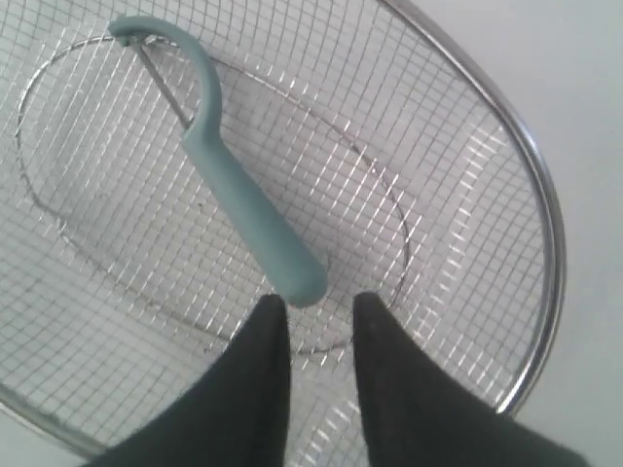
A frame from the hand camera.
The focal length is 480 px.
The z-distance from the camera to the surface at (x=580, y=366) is 9.0 in.
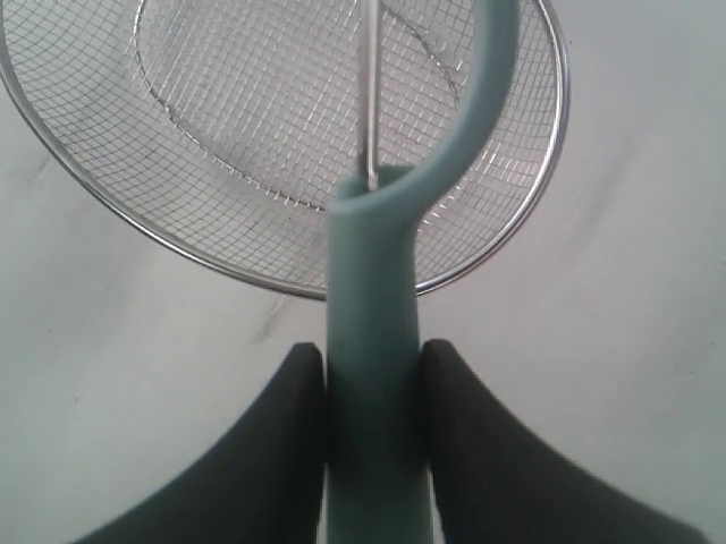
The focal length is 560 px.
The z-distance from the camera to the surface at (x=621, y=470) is 12.2 in.
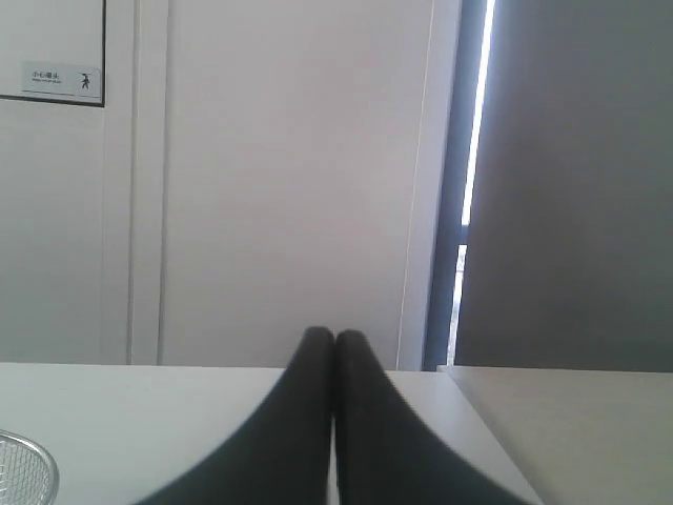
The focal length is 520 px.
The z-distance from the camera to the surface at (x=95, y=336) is 40.4 in.
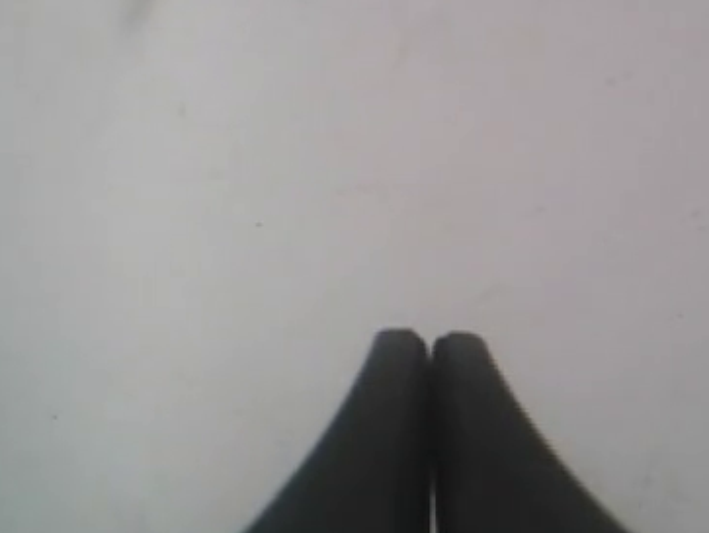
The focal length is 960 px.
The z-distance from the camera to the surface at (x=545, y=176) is 9.2 in.
